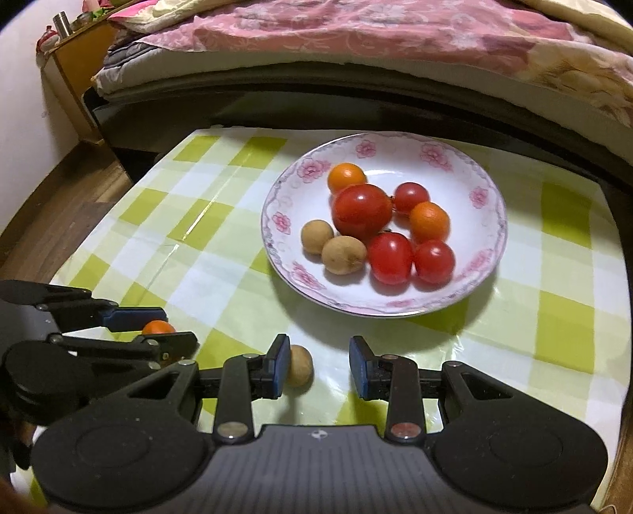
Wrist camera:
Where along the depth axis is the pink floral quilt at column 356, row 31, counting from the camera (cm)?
18.2 centimetres
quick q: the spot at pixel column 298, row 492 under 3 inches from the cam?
yes
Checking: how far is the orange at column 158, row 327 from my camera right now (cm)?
17.6 centimetres
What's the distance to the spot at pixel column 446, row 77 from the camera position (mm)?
199 millimetres
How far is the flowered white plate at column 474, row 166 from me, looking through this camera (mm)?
202 millimetres
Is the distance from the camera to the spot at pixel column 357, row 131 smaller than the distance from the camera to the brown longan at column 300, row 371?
no
